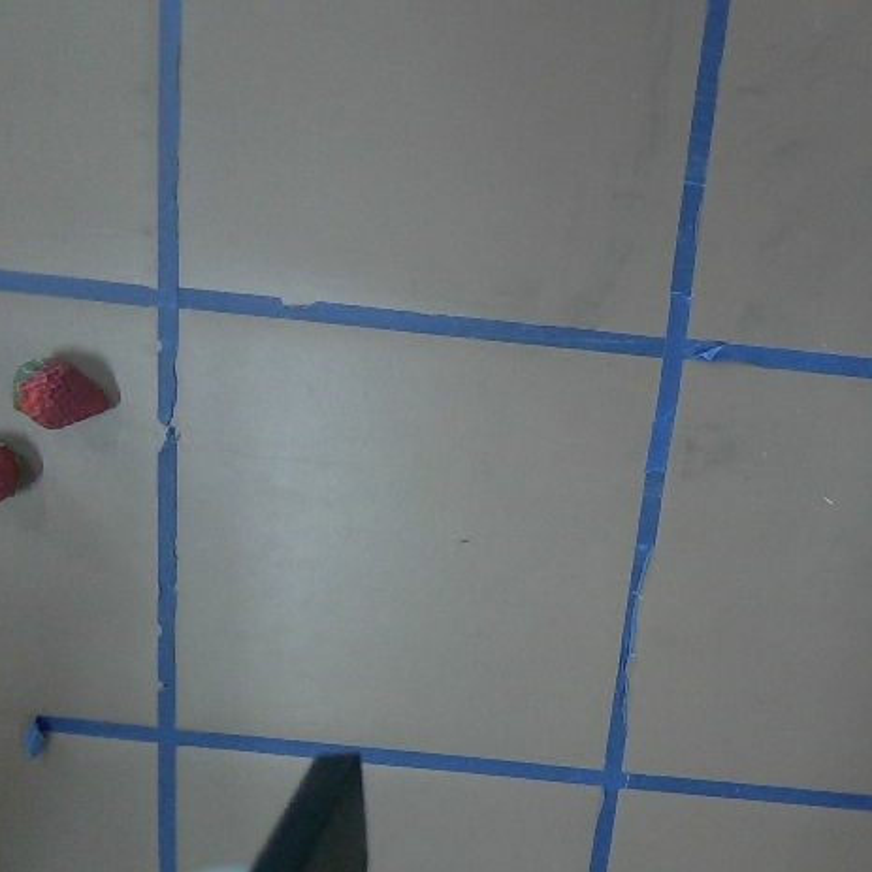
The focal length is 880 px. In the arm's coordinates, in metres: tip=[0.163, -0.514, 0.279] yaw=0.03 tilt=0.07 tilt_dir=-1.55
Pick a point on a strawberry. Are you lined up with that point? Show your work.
Strawberry: pixel (55, 394)
Where the gripper would land: (588, 471)
Offset right in the image ≈ -0.244 m
Offset up in the image ≈ 0.048 m
Image right, in the arm's axes = (cos(yaw), sin(yaw)) = (cos(0.03), sin(0.03)) = (1.000, 0.030)
Image up, in the arm's axes = (-sin(yaw), cos(yaw)) = (-0.030, 1.000)
Move = offset right × image right + offset up × image up = -0.244 × (1.000, 0.030) + 0.048 × (-0.030, 1.000) = (-0.245, 0.041) m
New position = tip + move = (0.163, -0.514) + (-0.245, 0.041) = (-0.082, -0.473) m
Distance to move = √((-0.245)² + 0.041²) = 0.248 m
Lined up (within 0.02 m)? 0.248 ≥ 0.02, so no
